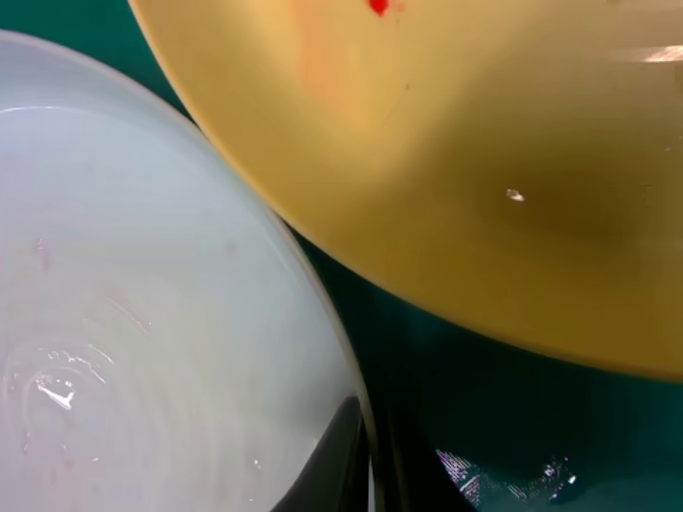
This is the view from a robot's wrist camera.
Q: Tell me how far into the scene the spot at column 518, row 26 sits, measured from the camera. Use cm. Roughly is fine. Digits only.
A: 8
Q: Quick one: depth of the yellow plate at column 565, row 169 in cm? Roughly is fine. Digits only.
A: 8
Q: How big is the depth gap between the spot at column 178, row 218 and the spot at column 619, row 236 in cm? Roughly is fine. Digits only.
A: 3
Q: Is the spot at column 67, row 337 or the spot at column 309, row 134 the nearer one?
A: spot at column 309, row 134
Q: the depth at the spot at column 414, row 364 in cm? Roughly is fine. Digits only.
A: 10
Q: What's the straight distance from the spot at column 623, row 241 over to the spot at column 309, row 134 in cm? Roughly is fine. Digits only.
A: 6
